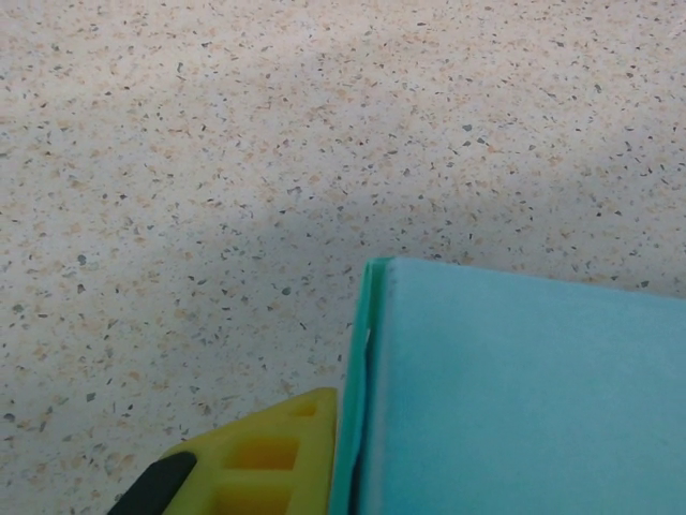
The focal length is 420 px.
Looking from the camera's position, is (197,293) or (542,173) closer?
(197,293)

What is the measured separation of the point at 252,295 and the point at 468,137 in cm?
11.7

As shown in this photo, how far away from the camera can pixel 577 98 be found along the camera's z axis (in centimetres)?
19.8

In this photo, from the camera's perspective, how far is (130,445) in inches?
5.27

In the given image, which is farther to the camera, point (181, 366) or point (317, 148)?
point (317, 148)

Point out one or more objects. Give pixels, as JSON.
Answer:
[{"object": "flat blue panel", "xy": [516, 397]}]

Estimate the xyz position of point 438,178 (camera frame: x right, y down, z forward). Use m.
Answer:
(0.041, -0.033, 0.178)

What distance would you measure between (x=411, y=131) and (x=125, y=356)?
0.146 meters

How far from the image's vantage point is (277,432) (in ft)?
0.232

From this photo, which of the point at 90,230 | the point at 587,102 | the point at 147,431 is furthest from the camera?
the point at 587,102

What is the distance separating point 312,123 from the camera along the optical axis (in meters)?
0.188

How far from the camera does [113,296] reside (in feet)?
0.503

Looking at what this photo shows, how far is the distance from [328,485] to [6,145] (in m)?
0.204

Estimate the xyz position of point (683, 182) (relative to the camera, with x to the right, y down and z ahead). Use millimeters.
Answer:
(148, -32, 180)

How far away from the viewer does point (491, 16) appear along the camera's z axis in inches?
8.64

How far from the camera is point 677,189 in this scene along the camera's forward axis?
17.8 cm

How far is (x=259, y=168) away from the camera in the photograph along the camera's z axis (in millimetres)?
177

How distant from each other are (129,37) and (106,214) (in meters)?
0.102
